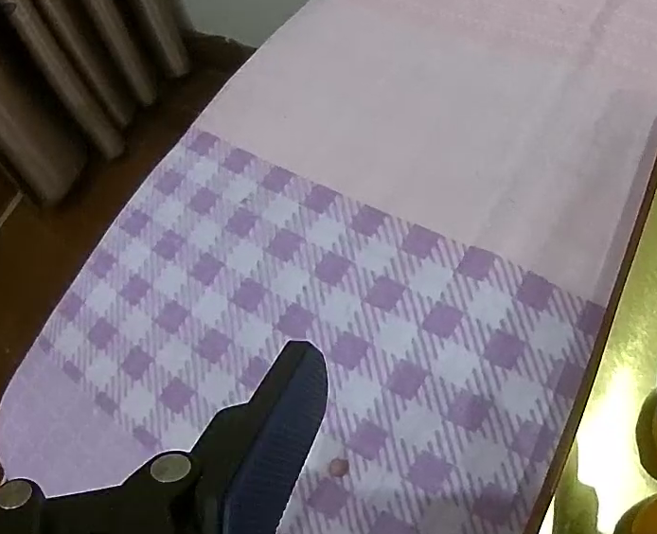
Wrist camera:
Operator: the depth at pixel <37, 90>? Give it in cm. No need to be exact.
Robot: Around 86 centimetres.
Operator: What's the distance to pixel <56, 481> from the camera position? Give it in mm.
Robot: Its depth is about 224 millimetres.
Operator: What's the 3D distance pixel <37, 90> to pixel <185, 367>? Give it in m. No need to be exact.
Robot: roughly 0.83 metres
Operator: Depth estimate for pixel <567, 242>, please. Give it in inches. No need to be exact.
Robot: Looks like 8 inches.
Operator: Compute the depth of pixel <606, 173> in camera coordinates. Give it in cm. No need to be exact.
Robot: About 22 centimetres.
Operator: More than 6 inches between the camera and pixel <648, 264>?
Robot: yes
